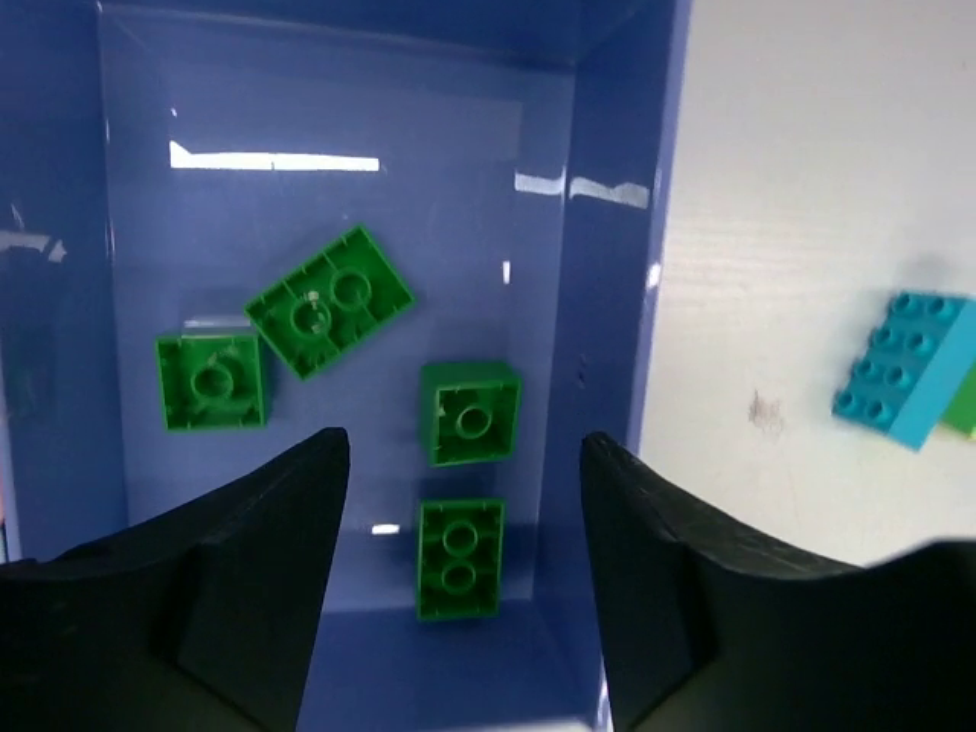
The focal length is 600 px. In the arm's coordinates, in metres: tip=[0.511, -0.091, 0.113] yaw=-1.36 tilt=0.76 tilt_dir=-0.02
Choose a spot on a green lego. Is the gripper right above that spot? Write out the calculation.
Green lego: at (468, 410)
Spot straight below the gripper: (428, 399)
Error right in the image: about 0.013 m
Error up in the image: about -0.005 m
Image right, in the arm's axes = (cos(yaw), sin(yaw)) = (cos(-1.36), sin(-1.36)) = (0.209, -0.978)
Image up, in the arm's axes = (-sin(yaw), cos(yaw)) = (0.978, 0.209)
Move = error right * image right + error up * image up = 0.013 * (0.209, -0.978) + (-0.005) * (0.978, 0.209) = (-0.002, -0.014) m
Goal = tip + move = (0.511, -0.091) + (-0.002, -0.014) = (0.509, -0.105) m
Length of the move = sqrt((-0.002)^2 + (-0.014)^2) = 0.014 m
Lined up (within 0.02 m)? 0.014 < 0.02, so yes
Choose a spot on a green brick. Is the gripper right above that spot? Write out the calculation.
Green brick: at (346, 290)
Spot straight below the gripper: (428, 399)
Error right in the image: about -0.027 m
Error up in the image: about 0.036 m
Image right, in the arm's axes = (cos(yaw), sin(yaw)) = (cos(-1.36), sin(-1.36)) = (0.209, -0.978)
Image up, in the arm's axes = (-sin(yaw), cos(yaw)) = (0.978, 0.209)
Move = error right * image right + error up * image up = -0.027 * (0.209, -0.978) + 0.036 * (0.978, 0.209) = (0.030, 0.034) m
Goal = tip + move = (0.511, -0.091) + (0.030, 0.034) = (0.541, -0.057) m
Length of the move = sqrt(0.030^2 + 0.034^2) = 0.045 m
Lined up (within 0.02 m)? 0.045 >= 0.02, so no
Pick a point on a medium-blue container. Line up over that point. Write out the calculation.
Medium-blue container: at (191, 144)
Spot straight below the gripper: (428, 399)
Error right in the image: about -0.076 m
Error up in the image: about 0.085 m
Image right, in the arm's axes = (cos(yaw), sin(yaw)) = (cos(-1.36), sin(-1.36)) = (0.209, -0.978)
Image up, in the arm's axes = (-sin(yaw), cos(yaw)) = (0.978, 0.209)
Move = error right * image right + error up * image up = -0.076 * (0.209, -0.978) + 0.085 * (0.978, 0.209) = (0.067, 0.092) m
Goal = tip + move = (0.511, -0.091) + (0.067, 0.092) = (0.578, 0.001) m
Length of the move = sqrt(0.067^2 + 0.092^2) = 0.114 m
Lined up before moving (within 0.02 m)? 0.114 >= 0.02, so no
